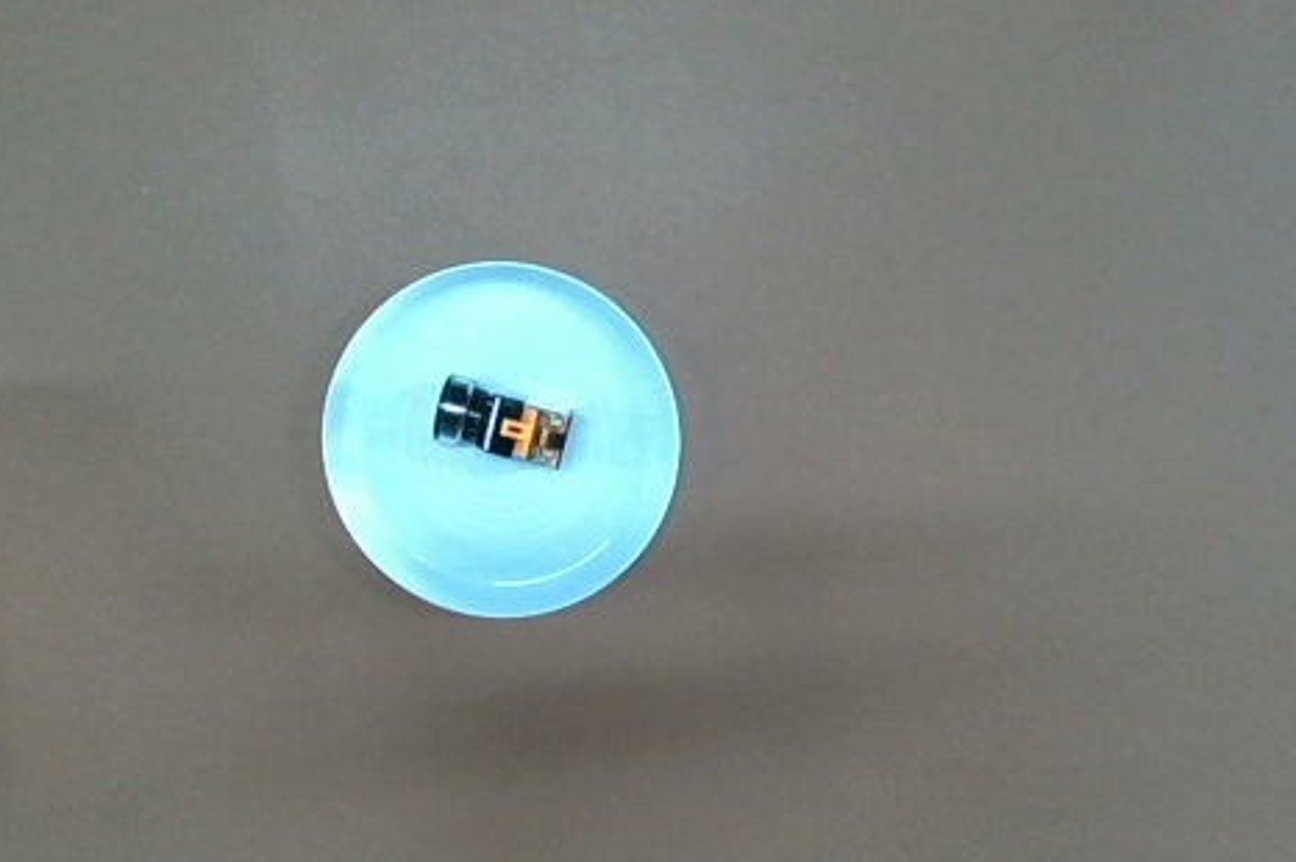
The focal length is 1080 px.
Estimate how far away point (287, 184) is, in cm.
54.4
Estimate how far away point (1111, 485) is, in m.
0.588
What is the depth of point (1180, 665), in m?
0.611
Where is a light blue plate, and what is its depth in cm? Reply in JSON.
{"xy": [482, 535], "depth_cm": 58.3}
